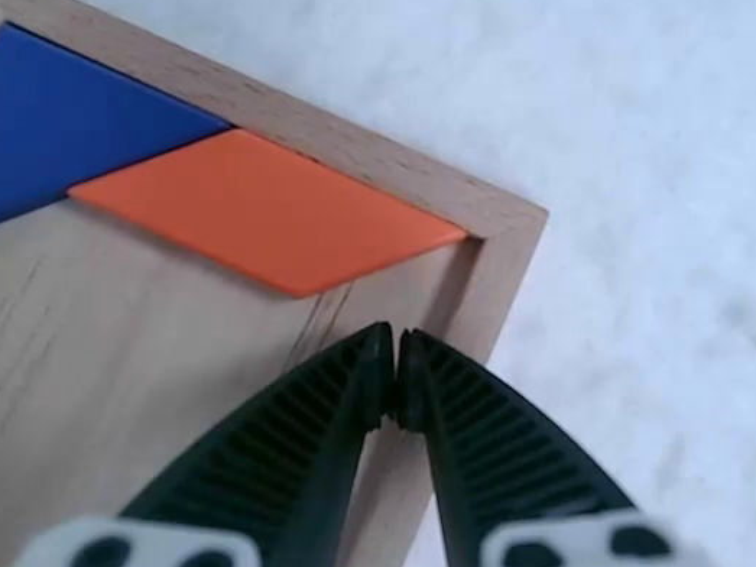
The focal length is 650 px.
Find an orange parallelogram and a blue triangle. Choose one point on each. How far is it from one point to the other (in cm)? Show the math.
Orange parallelogram: at (281, 217), depth ~ 12.3 cm
Blue triangle: at (46, 122), depth ~ 12.2 cm
Offset across the image ~ 4.7 cm
Depth offset = 12.3 - 12.2 = 0.1 cm
Straight-line distance = sqrt(offset across the image**2 + depth offset**2) = sqrt(4.7**2 + 0.1**2) = 4.7 cm
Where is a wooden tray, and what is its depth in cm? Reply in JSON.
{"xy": [100, 343], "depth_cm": 12.6}
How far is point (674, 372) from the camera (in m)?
0.132
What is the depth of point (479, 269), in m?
0.124
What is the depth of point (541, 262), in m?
0.132
